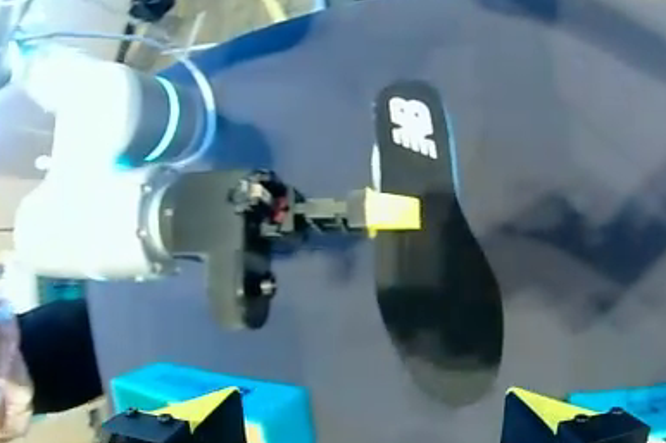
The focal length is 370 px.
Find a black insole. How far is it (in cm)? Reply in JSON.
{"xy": [433, 274], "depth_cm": 25.6}
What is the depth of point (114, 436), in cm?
6.1
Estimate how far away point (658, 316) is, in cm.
40.8
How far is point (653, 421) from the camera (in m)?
0.317
